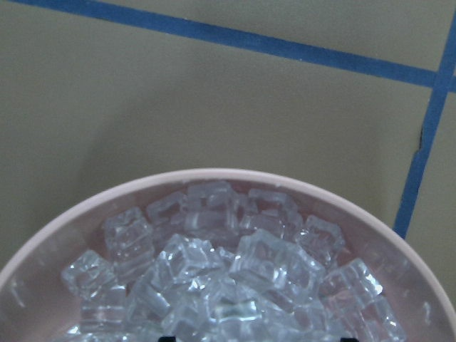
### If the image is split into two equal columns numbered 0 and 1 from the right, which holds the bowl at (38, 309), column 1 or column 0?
column 1

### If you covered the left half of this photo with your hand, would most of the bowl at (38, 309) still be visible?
no

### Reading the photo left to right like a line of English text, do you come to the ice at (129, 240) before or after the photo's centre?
before

